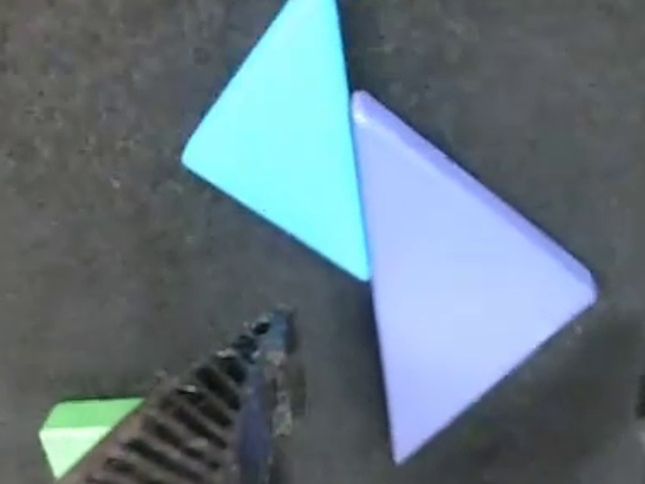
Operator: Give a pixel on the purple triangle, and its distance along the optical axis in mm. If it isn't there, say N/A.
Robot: (453, 266), 124 mm
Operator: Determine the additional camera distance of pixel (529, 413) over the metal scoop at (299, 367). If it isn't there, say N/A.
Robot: N/A
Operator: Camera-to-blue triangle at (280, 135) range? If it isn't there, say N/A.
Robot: 113 mm
